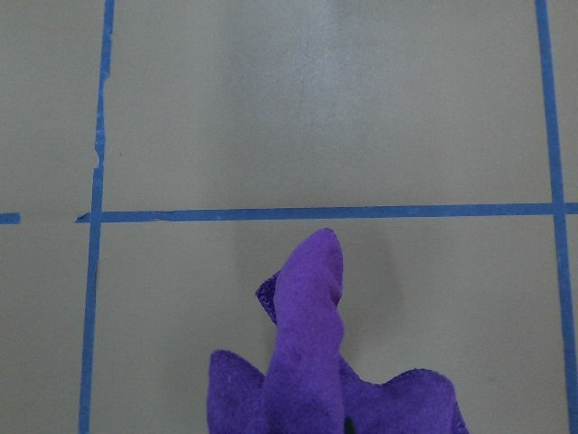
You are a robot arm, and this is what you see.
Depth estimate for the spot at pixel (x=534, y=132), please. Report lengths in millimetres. Close to 360 millimetres.
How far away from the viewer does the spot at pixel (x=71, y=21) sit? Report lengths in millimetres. The depth is 402 millimetres.
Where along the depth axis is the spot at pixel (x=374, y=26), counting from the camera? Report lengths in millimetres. Close to 381 millimetres.
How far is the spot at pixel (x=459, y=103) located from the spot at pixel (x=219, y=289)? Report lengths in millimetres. approx 265 millimetres
